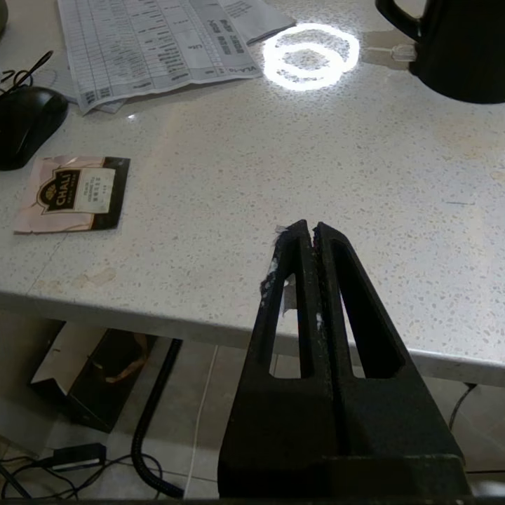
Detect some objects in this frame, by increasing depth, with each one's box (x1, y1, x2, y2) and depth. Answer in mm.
- tea bag packet: [14, 156, 130, 234], 405 mm
- black power adapter: [42, 443, 107, 471], 1059 mm

